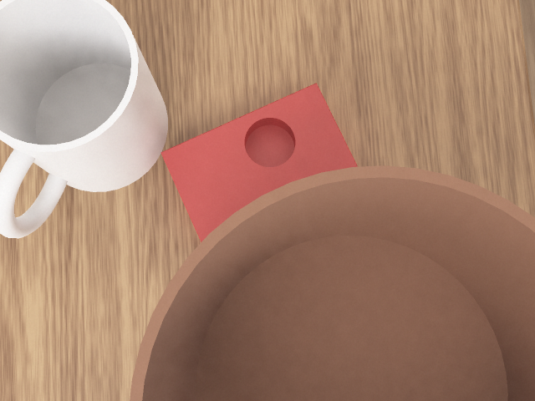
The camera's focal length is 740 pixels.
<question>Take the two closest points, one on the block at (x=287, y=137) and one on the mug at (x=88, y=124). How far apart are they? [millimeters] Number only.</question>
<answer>4</answer>
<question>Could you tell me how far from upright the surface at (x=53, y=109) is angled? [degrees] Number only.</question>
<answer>90</answer>
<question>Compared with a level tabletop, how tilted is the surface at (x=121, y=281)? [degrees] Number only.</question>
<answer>0</answer>
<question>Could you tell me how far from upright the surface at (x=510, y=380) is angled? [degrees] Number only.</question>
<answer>6</answer>
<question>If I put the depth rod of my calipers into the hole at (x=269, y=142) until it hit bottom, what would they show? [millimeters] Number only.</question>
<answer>14</answer>
